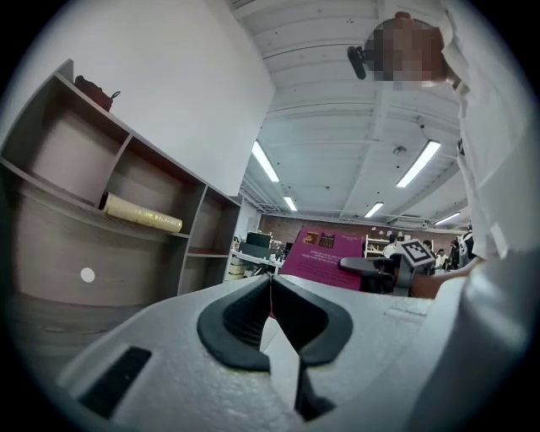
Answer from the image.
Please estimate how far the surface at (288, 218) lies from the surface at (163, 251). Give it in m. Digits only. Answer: 5.151
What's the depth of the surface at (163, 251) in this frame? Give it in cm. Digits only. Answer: 41.8
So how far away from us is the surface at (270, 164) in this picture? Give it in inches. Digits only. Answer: 86.8
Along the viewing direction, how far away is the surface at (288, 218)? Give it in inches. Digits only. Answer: 213.2
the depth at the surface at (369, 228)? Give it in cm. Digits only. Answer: 427.6
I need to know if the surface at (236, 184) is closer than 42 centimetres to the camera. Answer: no
